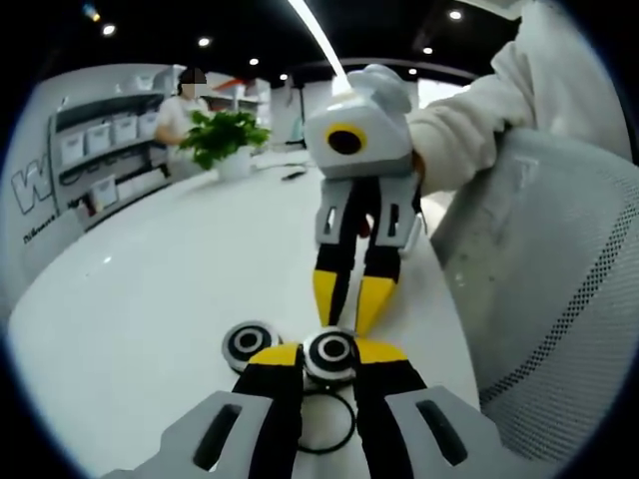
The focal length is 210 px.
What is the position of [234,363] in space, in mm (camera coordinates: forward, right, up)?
(110, -57, -75)

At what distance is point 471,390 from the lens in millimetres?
92

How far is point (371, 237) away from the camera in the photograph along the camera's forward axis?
5.96 inches

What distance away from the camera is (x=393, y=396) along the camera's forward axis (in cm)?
5.7

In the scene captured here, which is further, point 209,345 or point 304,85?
point 304,85

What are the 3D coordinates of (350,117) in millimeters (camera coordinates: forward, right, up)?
(114, 16, 80)

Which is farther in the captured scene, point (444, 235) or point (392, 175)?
point (444, 235)

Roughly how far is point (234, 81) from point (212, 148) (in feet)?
12.448

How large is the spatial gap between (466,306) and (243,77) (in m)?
4.956

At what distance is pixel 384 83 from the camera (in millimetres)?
106

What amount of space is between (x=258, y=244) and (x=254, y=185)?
1.368 feet

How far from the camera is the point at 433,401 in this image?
1.93 inches

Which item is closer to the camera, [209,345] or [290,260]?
[209,345]

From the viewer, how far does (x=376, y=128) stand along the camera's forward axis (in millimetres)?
118

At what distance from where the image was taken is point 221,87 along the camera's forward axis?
2721mm

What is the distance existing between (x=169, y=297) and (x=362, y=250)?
0.780 feet

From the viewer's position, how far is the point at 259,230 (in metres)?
0.325
